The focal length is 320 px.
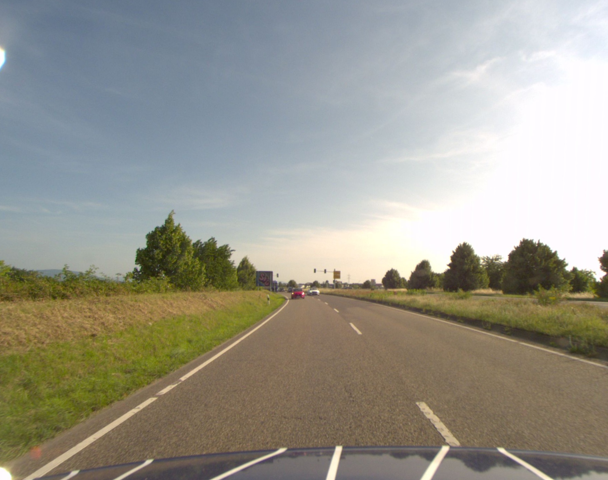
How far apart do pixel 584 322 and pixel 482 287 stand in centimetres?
5205

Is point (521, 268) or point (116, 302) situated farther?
point (521, 268)

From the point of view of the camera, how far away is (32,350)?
5586mm

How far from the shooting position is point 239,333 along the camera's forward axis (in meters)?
11.2

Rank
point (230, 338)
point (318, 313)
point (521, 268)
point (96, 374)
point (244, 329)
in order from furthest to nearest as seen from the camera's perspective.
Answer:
point (521, 268)
point (318, 313)
point (244, 329)
point (230, 338)
point (96, 374)

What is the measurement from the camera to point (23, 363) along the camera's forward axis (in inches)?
201

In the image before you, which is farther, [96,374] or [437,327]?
[437,327]

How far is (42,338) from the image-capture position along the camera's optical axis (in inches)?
237

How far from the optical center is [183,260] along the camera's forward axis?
1999cm

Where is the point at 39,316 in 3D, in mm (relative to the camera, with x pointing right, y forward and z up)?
(-5113, 6632, -1541)

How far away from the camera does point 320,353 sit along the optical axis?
7.59 m

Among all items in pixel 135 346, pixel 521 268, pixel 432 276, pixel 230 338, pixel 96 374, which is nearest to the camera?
pixel 96 374

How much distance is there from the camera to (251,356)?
7.77 metres

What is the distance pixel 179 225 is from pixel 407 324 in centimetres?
1556

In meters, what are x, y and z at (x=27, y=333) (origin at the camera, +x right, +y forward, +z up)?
(-4.81, 5.93, -1.69)

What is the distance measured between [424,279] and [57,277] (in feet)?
224

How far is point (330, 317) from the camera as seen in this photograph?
16.1m

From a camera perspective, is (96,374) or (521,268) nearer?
(96,374)

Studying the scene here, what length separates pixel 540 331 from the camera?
287 inches

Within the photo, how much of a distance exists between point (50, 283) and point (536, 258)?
46.4 meters

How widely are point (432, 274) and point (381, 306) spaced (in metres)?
53.2

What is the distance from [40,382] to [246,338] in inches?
239

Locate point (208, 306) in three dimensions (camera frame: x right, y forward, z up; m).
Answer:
(-4.32, 14.82, -3.11)
